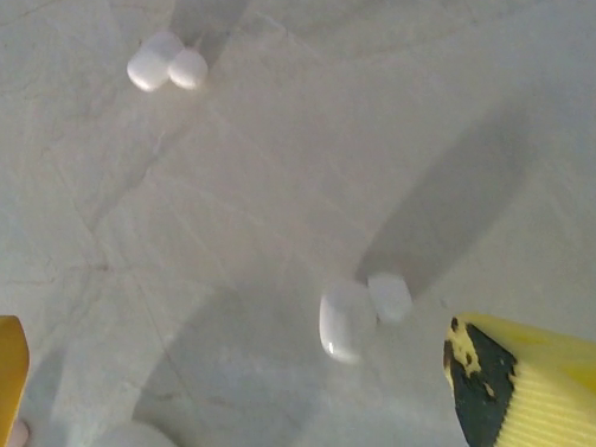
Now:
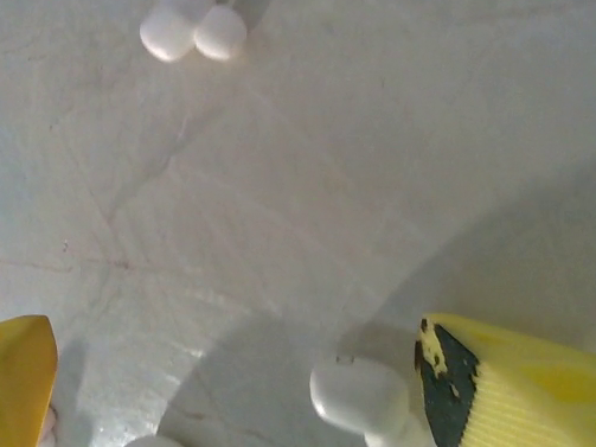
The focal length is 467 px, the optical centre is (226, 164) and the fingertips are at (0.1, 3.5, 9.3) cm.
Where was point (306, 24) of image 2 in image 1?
[250, 61]
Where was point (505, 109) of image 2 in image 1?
[382, 113]
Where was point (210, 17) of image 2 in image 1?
[180, 56]
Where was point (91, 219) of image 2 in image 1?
[75, 231]
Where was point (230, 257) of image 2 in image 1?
[196, 247]
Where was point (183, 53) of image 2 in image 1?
[160, 84]
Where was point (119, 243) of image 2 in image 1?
[100, 249]
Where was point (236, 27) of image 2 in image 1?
[200, 64]
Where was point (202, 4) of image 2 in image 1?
[174, 47]
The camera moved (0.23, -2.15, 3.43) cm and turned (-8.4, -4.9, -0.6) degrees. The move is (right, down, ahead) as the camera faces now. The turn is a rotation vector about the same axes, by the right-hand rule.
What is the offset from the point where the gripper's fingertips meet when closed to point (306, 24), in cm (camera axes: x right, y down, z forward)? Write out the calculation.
Same point in image 1: (250, 61)
Lens distortion: small
Without the rotation = (250, 61) rotated by (8.4, 4.9, 0.6) degrees = (294, -15)
Shift in y = -15 - 24 = -39 px
Pixels from centre = -15 - 164 = -179 px
Depth = (focal length * move down - pixels from centre * move ahead) / shift = (467 * (-2.15) - (-179) * 3.43) / (-39) = (-1004.05 - (-613.97)) / (-39) = -390.08 / (-39) = 10.0 cm
Right of the camera = (x - centre x) * depth / focal length = (306 - 226) * 10.0 / 467 = 1.7 cm
Down from the camera = (y - centre y) * depth / focal length = (24 - 164) * 10.0 / 467 = -3.0 cm
From the fingertips = (right, down, depth) - fingertips = (1.7, -3.0, 10.0) - (0.1, 3.5, 9.3) = (1.6, -6.5, 0.7) cm
Between the fingers? no
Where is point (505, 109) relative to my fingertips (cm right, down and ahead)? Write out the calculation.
Same point in image 1: (382, 113)
Lens distortion: small
Without the rotation = (382, 113) rotated by (8.4, 4.9, 0.6) degrees = (434, 41)
Shift in x = 434 - 505 = -71 px
Pixels from centre = 434 - 226 = 208 px
Depth = (focal length * move right - pixels from centre * move ahead) / shift = (467 * 0.23 - 208 * 3.43) / (-71) = (107.41 - 713.44) / (-71) = -606.03 / (-71) = 8.5 cm
Right of the camera = (x - centre x) * depth / focal length = (505 - 226) * 8.5 / 467 = 5.1 cm
Down from the camera = (y - centre y) * depth / focal length = (109 - 164) * 8.5 / 467 = -1.0 cm
From the fingertips = (right, down, depth) - fingertips = (5.1, -1.0, 8.5) - (0.1, 3.5, 9.3) = (5.0, -4.5, -0.8) cm
Between the fingers? no
